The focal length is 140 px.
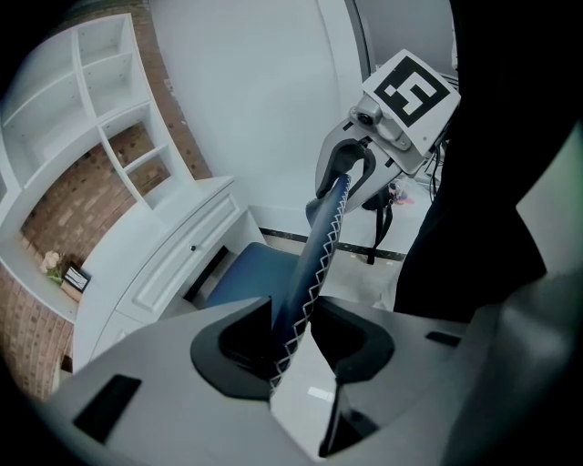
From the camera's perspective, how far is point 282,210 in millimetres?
1013

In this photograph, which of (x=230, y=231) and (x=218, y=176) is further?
(x=218, y=176)

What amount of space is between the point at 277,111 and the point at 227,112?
0.335 m

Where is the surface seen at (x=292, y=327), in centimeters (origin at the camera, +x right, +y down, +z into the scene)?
(0.4, 6.9, 8.7)

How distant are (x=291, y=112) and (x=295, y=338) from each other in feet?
2.456

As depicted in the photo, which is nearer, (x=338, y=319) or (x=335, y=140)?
(x=338, y=319)

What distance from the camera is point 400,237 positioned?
28.62 inches

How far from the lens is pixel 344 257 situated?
1.006 meters

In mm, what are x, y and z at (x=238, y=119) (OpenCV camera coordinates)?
(-281, -631, 624)

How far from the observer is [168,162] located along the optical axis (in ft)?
2.015

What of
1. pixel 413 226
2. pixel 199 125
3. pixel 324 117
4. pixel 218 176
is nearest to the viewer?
pixel 324 117

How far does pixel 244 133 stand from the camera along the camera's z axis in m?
0.676

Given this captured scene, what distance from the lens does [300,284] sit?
105 millimetres

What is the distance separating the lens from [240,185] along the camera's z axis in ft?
3.315

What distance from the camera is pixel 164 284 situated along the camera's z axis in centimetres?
33.3

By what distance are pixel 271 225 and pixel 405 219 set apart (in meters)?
1.006

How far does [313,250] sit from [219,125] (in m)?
1.010

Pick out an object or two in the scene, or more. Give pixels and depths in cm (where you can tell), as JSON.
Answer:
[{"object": "white desk", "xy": [173, 263], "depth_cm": 36.0}, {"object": "blue seat", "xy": [247, 274]}]
